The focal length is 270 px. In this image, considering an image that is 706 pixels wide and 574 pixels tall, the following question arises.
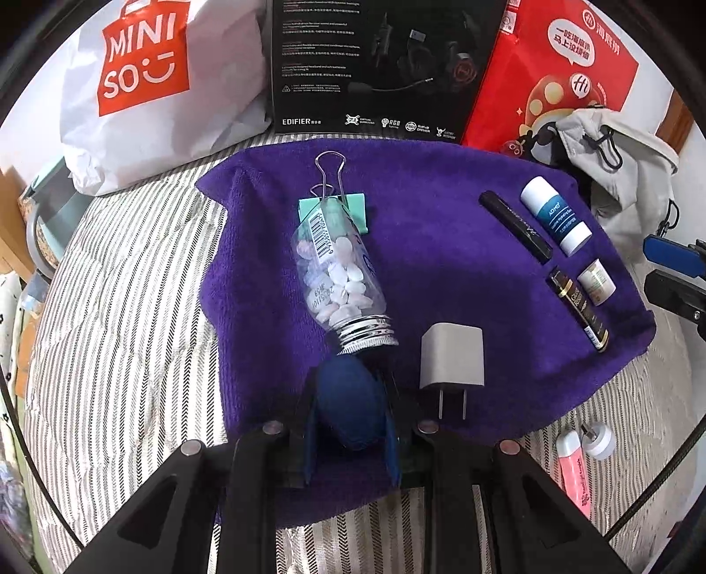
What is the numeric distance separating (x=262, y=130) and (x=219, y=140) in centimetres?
5.2

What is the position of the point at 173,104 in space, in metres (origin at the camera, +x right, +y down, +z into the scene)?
(-0.136, -0.157, 0.132)

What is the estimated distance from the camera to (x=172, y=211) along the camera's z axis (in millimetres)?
181

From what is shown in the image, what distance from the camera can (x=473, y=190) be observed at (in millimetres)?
209

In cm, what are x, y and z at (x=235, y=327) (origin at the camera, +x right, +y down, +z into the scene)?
(-4.7, 0.9, 10.5)

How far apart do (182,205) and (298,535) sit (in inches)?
9.61

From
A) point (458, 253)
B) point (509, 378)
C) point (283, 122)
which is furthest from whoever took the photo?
point (283, 122)

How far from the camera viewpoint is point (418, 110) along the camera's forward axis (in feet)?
0.728

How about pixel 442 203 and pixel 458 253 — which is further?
pixel 442 203

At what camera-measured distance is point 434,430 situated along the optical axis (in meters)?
0.075

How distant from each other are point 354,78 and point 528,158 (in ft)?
0.740

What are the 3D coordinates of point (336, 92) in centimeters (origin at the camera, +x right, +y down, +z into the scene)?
(-1.2, -20.8, 20.2)

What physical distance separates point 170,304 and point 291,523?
0.141 metres

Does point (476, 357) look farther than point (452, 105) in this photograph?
No

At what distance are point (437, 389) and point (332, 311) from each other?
0.193ft

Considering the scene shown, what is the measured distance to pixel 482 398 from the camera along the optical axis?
0.422ft

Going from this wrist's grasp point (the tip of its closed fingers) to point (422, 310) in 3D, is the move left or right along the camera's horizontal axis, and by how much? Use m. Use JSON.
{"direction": "right", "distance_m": 0.042}

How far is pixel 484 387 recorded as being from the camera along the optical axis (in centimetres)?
13.2

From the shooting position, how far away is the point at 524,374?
0.450ft

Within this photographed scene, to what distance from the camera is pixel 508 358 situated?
0.464 feet

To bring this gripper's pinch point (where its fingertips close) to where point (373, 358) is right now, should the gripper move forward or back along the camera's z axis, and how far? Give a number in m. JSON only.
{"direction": "back", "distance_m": 0.020}

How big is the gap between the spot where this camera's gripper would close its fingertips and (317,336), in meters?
0.026

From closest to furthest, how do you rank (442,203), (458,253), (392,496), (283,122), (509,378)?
(392,496)
(509,378)
(458,253)
(442,203)
(283,122)

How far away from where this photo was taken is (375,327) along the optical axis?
0.371ft

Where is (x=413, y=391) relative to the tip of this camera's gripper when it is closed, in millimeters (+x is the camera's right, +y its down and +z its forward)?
(32, 8, -2)

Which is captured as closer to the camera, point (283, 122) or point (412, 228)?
point (412, 228)
